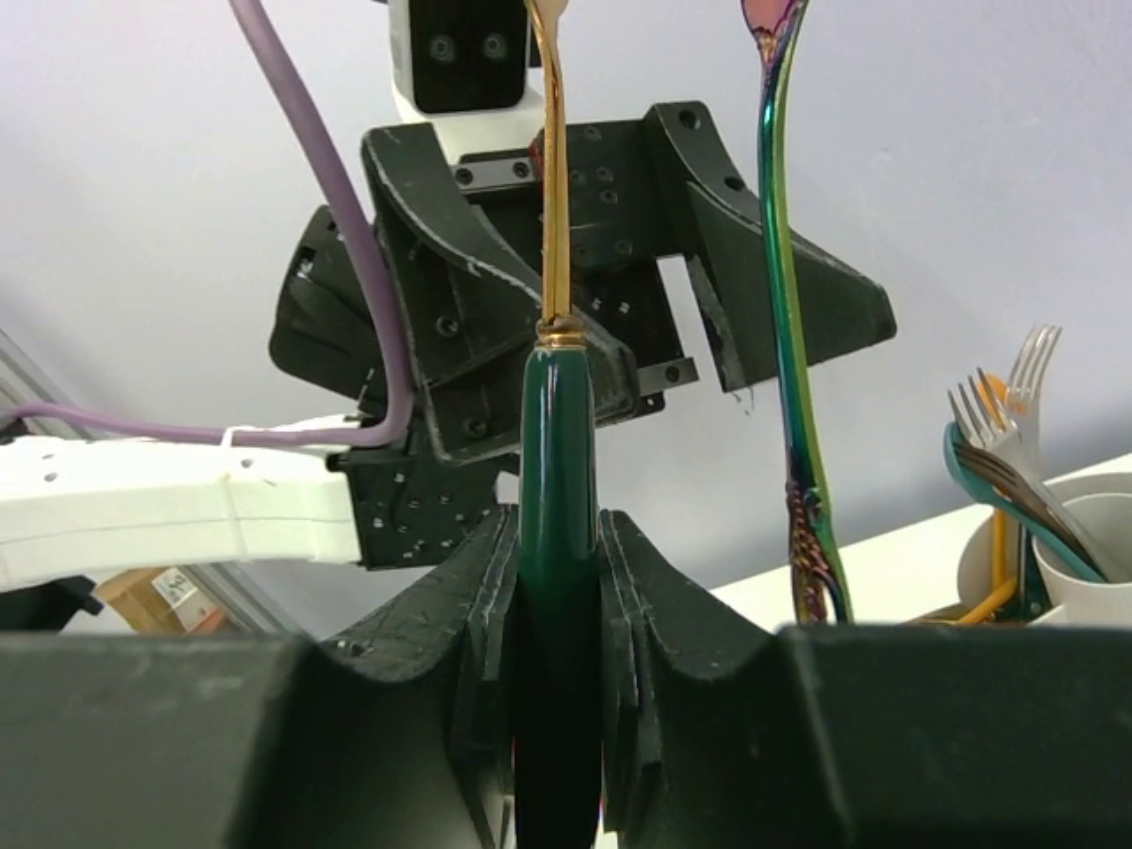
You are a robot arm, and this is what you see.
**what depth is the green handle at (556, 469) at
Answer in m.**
0.100 meters

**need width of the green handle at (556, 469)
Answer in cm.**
1.1 centimeters

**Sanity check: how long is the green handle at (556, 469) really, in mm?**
48 millimeters

